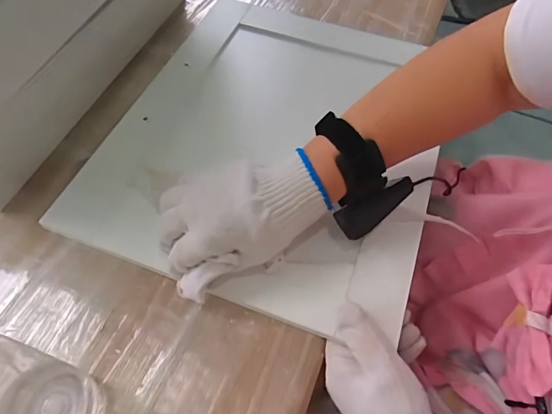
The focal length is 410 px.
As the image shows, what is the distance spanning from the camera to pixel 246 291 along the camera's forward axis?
14.00 inches

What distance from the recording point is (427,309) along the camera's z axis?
18.21 inches

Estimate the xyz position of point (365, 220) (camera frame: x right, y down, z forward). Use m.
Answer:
(0.077, 0.011, 0.350)

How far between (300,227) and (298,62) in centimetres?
27.1

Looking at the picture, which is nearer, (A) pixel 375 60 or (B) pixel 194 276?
(B) pixel 194 276

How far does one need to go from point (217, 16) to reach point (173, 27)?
6.7 cm

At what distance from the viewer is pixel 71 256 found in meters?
0.385

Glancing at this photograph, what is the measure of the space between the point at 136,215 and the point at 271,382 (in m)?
0.195

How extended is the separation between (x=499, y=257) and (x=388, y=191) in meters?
0.178

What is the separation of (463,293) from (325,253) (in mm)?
183

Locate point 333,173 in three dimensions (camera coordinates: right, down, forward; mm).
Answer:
(46, -27, 325)

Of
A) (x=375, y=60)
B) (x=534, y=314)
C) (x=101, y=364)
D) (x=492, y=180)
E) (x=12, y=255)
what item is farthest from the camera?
(x=492, y=180)

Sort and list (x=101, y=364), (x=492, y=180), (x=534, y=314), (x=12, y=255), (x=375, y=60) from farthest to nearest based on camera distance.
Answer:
(x=492, y=180)
(x=375, y=60)
(x=12, y=255)
(x=101, y=364)
(x=534, y=314)

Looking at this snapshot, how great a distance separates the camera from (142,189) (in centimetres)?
41.1

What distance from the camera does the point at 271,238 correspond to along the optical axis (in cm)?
32.2

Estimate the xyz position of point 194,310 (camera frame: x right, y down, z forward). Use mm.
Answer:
(-70, 88, 358)

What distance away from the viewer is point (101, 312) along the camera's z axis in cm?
35.6

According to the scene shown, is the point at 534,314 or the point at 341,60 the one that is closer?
the point at 534,314

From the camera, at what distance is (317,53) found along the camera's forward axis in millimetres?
516

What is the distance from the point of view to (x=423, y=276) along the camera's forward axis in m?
0.469

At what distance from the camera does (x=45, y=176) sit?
428 millimetres

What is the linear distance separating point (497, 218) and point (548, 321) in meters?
0.190

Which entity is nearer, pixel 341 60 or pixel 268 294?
pixel 268 294
